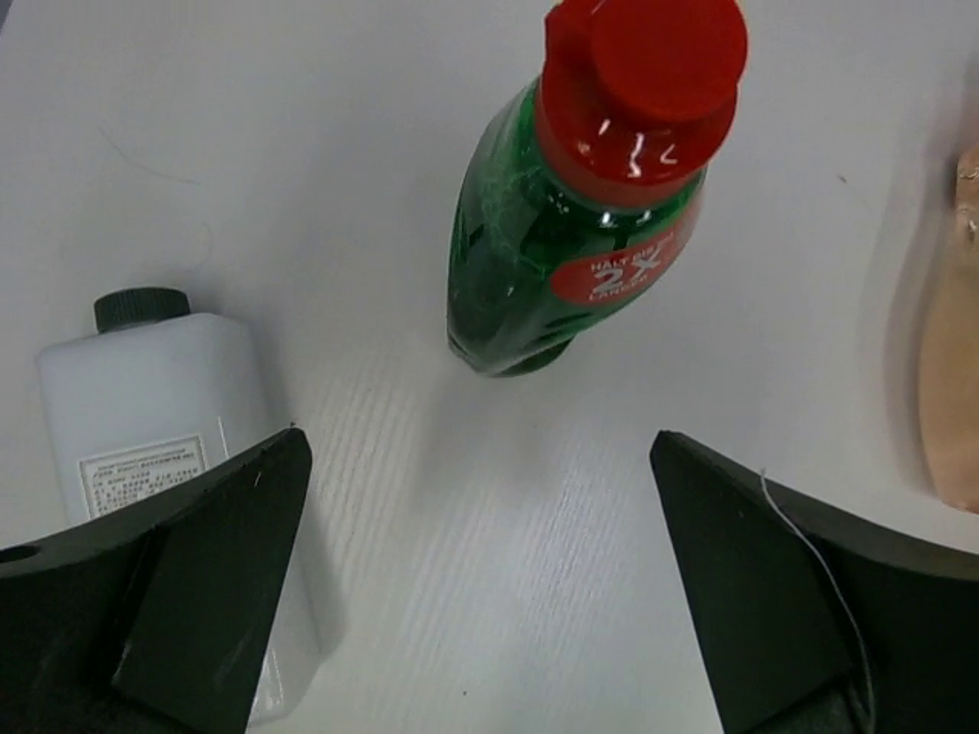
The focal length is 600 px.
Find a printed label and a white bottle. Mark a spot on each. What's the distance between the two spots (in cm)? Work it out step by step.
Printed label: at (124, 477), depth ≈ 22.8 cm
White bottle: at (155, 398), depth ≈ 23.0 cm
Gap across the image ≈ 3.3 cm
Depth gap = 23.0 - 22.8 = 0.2 cm
Total distance = sqrt(gap across the image^2 + depth gap^2) = sqrt(3.3^2 + 0.2^2) = 3.3 cm
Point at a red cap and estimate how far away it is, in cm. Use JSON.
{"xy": [637, 92], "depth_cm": 7.7}
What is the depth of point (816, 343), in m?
0.28
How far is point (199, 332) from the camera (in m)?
0.24
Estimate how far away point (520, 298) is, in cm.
13.4
